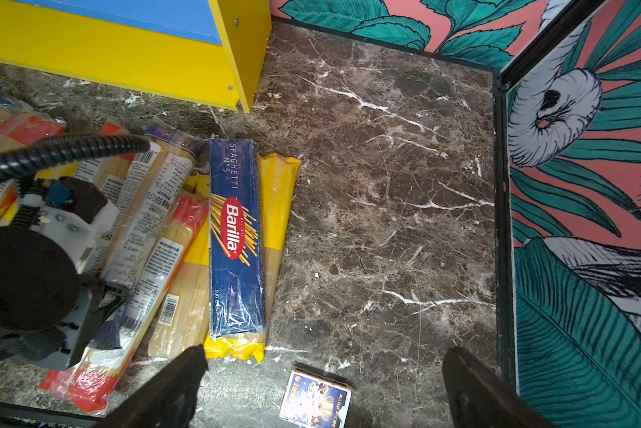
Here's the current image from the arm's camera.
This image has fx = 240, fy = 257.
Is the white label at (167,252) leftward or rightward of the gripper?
left
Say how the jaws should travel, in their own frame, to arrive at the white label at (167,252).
225 mm left, 104 mm down, 225 mm forward
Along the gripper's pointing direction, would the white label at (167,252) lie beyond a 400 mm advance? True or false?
false
